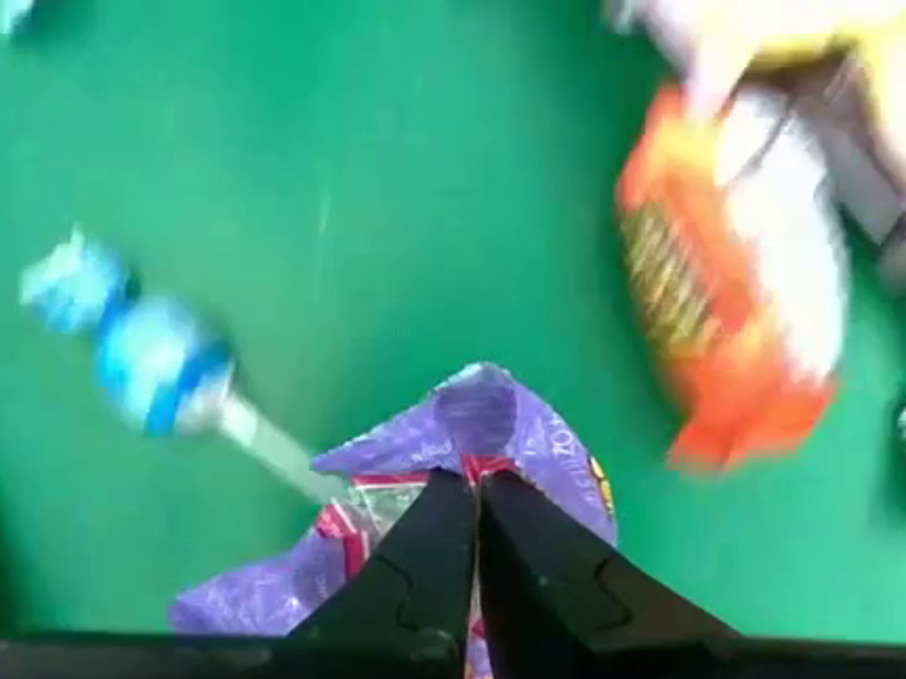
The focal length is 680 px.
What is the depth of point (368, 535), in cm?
10.8
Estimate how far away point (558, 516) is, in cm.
8.6
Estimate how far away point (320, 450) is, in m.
0.142
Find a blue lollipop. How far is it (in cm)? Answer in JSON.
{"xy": [162, 358], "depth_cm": 12.6}
